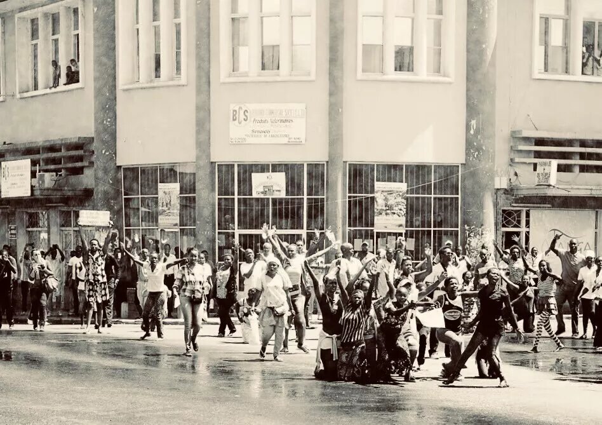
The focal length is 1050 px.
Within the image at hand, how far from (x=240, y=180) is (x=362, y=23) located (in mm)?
4952

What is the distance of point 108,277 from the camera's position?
2339 cm

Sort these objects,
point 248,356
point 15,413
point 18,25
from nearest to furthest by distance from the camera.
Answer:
point 15,413 → point 248,356 → point 18,25

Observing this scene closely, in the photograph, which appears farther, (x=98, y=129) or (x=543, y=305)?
(x=98, y=129)

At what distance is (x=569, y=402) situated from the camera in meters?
12.9

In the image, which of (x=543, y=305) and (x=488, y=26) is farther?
(x=488, y=26)

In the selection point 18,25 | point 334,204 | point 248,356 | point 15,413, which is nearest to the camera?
point 15,413

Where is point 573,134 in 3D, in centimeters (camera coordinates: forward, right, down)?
(2709, 704, -200)

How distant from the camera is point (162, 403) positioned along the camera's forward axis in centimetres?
1238

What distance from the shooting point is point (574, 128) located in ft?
90.3

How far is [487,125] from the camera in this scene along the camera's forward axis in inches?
1046

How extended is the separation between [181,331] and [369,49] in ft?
29.2

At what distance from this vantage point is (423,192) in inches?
1037

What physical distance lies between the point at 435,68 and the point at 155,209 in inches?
320

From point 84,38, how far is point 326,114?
807cm

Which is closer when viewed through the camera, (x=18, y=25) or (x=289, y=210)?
(x=289, y=210)

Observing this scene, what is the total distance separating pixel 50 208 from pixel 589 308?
17010mm

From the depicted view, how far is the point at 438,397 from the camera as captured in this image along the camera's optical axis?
13242mm

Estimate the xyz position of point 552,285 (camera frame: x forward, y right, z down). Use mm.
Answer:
(19594, 4697, 1362)

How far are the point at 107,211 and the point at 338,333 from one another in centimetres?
1285

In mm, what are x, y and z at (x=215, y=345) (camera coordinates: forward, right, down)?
(19328, -1572, 2442)

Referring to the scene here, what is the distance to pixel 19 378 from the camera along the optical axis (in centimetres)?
1436

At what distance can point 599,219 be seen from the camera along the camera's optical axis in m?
27.7
